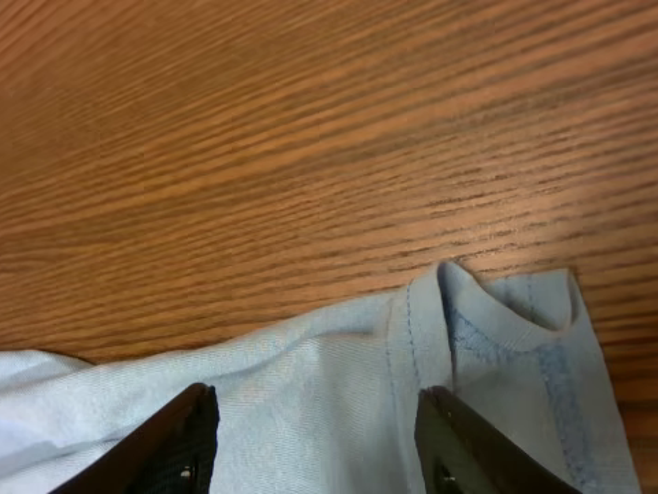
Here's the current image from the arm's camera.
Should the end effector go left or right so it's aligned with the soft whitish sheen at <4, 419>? left
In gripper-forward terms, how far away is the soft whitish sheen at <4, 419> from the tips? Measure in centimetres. about 8.3 cm
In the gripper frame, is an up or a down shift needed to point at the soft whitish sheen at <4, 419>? down
